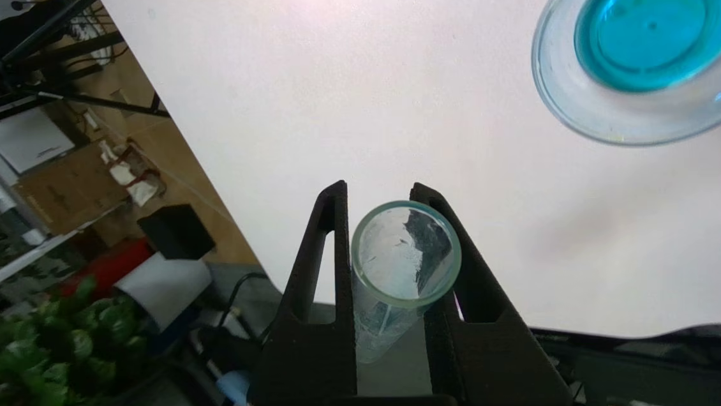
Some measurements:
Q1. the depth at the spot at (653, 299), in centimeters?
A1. 27.5 centimeters

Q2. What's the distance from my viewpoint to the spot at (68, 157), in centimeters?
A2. 203.2 centimeters

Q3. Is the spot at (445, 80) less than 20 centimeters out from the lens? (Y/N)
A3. N

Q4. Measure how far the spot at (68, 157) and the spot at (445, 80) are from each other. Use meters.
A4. 2.345 meters

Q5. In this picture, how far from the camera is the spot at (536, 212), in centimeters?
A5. 28.6 centimeters

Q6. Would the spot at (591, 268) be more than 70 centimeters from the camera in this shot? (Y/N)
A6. N

